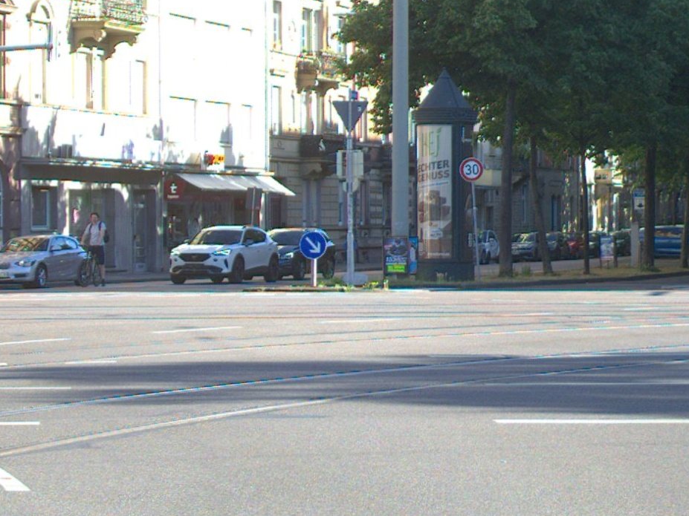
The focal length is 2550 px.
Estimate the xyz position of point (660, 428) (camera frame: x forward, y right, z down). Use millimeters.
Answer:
(16733, 2081, 1113)

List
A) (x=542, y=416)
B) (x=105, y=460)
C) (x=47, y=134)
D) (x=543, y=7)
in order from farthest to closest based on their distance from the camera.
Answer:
(x=47, y=134)
(x=543, y=7)
(x=542, y=416)
(x=105, y=460)

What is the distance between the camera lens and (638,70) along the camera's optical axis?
227 ft

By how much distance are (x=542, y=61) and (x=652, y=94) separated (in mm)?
8024

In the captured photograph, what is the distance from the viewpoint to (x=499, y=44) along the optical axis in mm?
67553

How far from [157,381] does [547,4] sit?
50162 mm

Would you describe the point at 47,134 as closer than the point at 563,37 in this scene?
No

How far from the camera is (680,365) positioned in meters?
22.5

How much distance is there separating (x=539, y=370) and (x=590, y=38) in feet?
155

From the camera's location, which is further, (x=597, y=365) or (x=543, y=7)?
(x=543, y=7)

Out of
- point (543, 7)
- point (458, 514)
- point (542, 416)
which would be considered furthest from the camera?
point (543, 7)

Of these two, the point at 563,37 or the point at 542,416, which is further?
the point at 563,37

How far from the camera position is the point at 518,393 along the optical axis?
19458mm

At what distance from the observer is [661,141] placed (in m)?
78.3

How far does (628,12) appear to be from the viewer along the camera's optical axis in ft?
225

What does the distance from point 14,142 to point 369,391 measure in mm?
56363

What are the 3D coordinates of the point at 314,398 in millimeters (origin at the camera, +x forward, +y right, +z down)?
(18886, -222, 1035)

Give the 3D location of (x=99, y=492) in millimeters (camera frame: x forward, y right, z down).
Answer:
(12785, -1223, 1169)

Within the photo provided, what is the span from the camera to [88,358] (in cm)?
2373

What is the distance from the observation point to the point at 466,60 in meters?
70.9

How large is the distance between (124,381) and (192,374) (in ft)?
3.63

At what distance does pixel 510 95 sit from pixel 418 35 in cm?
1183

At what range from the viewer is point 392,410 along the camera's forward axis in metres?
17.7
